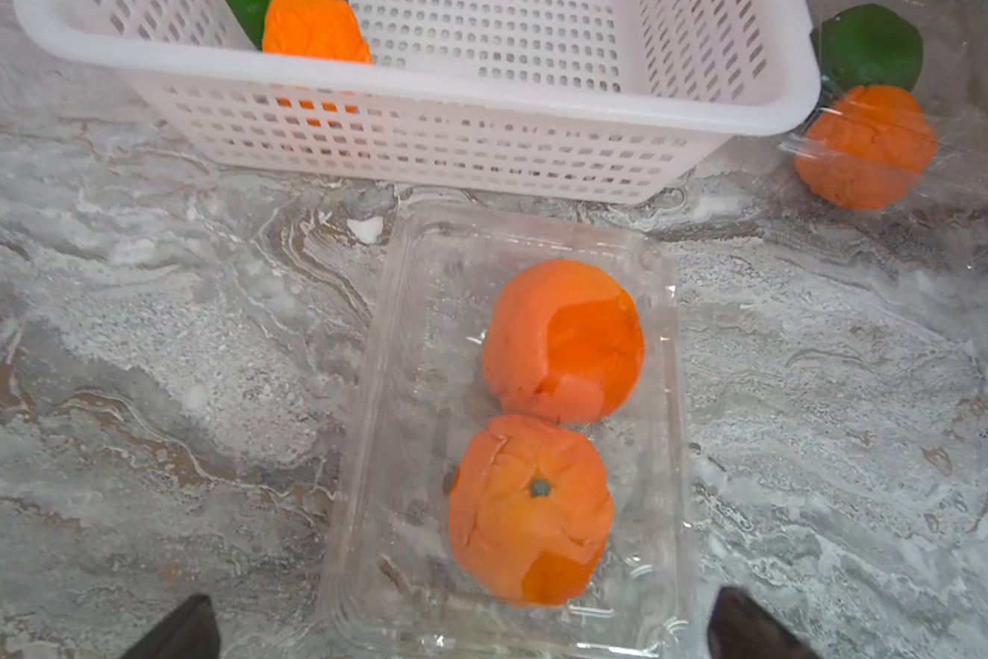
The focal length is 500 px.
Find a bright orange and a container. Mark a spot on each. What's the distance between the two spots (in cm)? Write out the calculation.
Bright orange: pixel (528, 500), depth ≈ 18.3 cm
Container: pixel (399, 600), depth ≈ 22.6 cm
Gap across the image ≈ 7.7 cm
Depth gap = 22.6 − 18.3 = 4.3 cm
Straight-line distance = √(gap across the image² + depth gap²) = √(7.7² + 4.3²) = 8.8 cm
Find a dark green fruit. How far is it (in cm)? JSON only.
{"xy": [867, 40], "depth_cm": 31.8}
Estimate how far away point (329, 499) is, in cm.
24.0
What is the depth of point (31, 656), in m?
0.207
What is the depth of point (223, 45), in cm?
32.7
